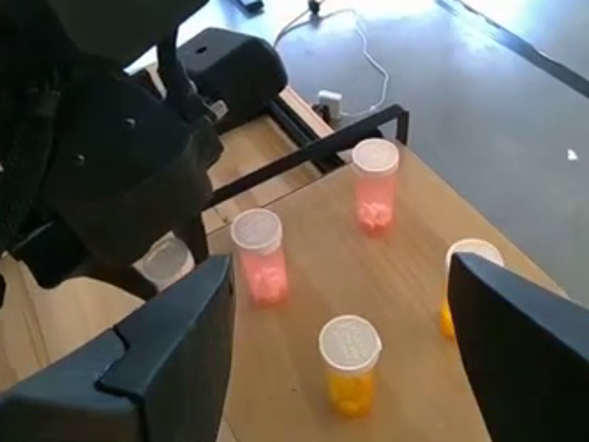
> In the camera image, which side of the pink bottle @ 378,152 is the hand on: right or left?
left
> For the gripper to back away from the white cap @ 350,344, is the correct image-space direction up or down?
up
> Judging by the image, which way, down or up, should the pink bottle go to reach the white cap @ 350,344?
down
